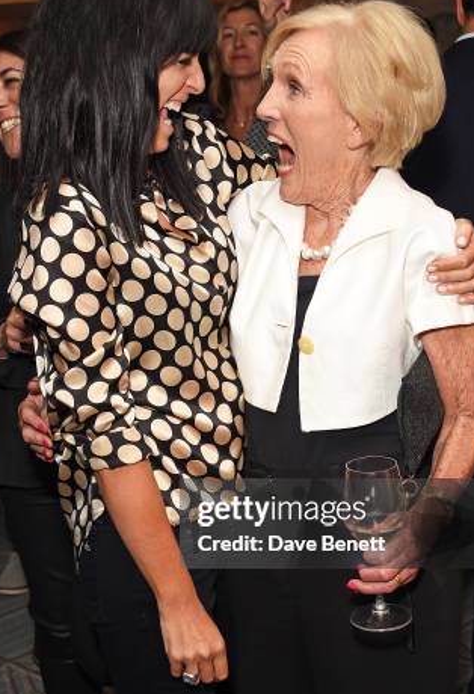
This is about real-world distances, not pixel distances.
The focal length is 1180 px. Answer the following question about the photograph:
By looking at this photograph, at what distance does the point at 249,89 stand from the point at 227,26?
254 millimetres

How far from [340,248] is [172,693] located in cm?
73

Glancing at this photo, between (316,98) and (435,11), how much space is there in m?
12.3

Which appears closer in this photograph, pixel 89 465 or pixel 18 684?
pixel 89 465

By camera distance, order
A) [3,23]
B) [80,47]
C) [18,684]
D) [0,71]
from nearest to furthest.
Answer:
[80,47] → [0,71] → [18,684] → [3,23]

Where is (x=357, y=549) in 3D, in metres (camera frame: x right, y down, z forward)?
(0.19, 0.32, 1.87)

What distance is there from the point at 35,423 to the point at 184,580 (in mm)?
445

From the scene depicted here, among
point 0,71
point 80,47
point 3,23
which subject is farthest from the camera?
point 3,23

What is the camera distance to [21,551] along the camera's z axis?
2.52 m

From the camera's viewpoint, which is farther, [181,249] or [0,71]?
[0,71]

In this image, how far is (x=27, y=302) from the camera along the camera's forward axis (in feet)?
5.24

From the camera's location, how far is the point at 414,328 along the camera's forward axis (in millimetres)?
1770

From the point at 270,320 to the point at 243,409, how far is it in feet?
0.50

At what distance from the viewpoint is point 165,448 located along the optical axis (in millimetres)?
1743

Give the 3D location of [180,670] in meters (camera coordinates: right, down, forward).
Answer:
(-0.08, 0.49, 1.76)

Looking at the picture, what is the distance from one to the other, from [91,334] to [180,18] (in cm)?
46

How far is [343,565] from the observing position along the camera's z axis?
6.18 ft

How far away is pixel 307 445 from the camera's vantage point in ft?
6.09

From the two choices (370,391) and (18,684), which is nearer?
(370,391)

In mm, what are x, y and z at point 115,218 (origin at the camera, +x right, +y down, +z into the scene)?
(-168, -179, 1640)

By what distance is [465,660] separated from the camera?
3444mm

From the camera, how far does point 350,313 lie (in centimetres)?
179

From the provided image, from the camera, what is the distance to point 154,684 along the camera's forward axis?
5.88 ft
